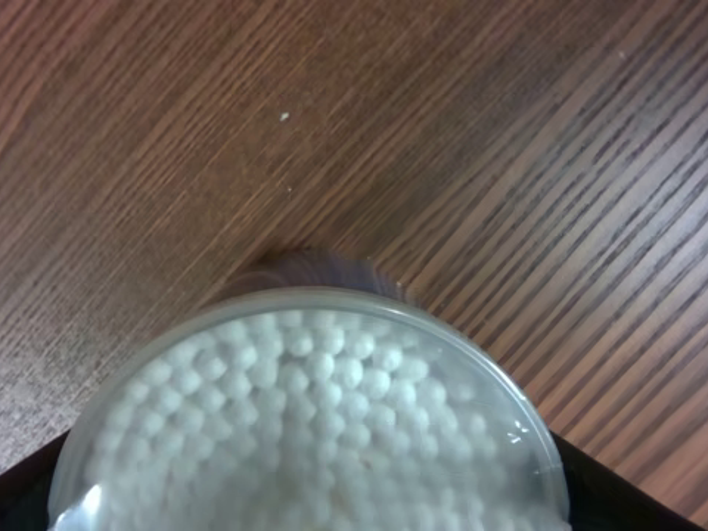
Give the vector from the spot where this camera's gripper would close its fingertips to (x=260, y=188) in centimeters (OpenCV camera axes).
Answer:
(-2.2, -5.8, 4.9)

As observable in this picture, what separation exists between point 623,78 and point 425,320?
0.398ft

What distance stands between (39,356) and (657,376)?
0.200 meters

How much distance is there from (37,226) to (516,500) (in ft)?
0.480

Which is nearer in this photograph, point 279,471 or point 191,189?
point 279,471

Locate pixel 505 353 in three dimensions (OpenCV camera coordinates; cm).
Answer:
(4.8, 2.8, 15.8)

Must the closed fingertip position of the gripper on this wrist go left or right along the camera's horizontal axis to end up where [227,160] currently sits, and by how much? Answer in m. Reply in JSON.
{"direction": "left", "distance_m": 0.031}

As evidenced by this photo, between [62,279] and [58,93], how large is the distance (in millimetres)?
56

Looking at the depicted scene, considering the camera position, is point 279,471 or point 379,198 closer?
point 279,471

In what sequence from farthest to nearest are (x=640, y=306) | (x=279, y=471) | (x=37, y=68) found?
(x=640, y=306)
(x=37, y=68)
(x=279, y=471)

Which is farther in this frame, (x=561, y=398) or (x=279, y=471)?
(x=561, y=398)

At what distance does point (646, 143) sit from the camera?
0.151m

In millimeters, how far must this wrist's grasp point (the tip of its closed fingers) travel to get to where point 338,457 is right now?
24

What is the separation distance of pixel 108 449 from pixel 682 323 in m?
0.170

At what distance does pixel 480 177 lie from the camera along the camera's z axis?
149mm

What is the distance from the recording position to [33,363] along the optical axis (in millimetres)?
145

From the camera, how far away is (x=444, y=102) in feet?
0.474

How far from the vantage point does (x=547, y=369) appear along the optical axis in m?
0.159

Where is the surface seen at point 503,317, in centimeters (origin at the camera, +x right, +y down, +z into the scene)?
(4.7, 1.7, 15.6)

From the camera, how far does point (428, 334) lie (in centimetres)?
7.2

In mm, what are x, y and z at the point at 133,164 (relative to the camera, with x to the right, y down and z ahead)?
(-66, -30, 140)

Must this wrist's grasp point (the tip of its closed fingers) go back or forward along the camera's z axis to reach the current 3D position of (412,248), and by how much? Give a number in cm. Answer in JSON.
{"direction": "forward", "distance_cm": 5.5}

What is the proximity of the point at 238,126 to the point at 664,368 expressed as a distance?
0.157 meters

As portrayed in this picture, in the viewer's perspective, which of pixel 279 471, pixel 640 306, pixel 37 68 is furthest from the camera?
pixel 640 306

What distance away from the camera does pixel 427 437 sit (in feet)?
0.238

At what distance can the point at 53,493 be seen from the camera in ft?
0.219

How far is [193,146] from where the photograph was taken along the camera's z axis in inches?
5.52
